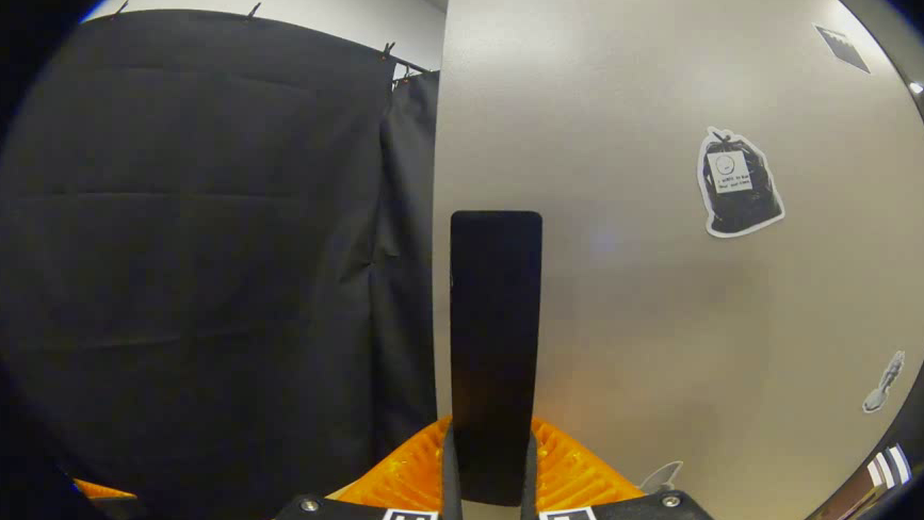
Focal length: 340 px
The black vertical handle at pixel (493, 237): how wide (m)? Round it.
0.03 m.
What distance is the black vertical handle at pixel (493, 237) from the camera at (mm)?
111 mm.
